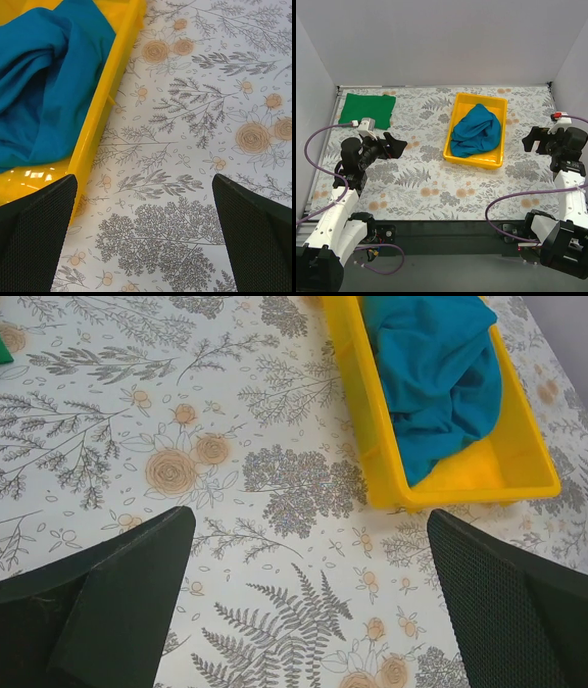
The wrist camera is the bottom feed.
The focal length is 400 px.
The lateral shift required before the jaws line up with the yellow tray near (371, 434) is 59mm to the right.
The along-axis distance from the fingertips to the yellow tray near (371, 434) works out to 196mm.
